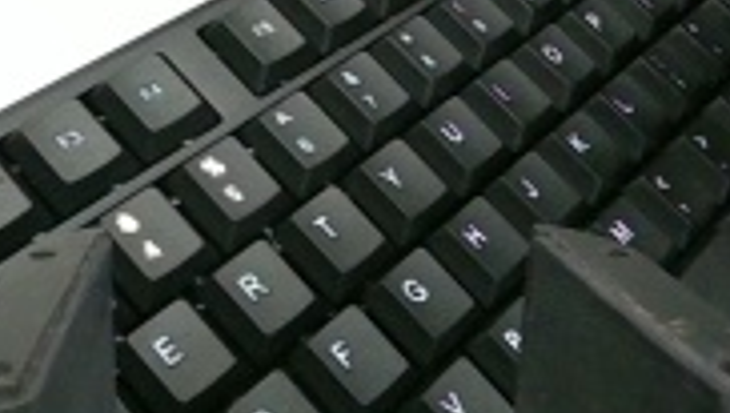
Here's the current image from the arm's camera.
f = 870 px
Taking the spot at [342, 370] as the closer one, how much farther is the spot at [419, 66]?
4.0 centimetres
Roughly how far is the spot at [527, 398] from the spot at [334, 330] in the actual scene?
4.8 centimetres
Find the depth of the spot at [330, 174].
16.7 centimetres
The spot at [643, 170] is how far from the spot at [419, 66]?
5.5 centimetres
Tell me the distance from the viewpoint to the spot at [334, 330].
14.8 centimetres
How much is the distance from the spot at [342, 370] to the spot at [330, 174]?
4.0 centimetres
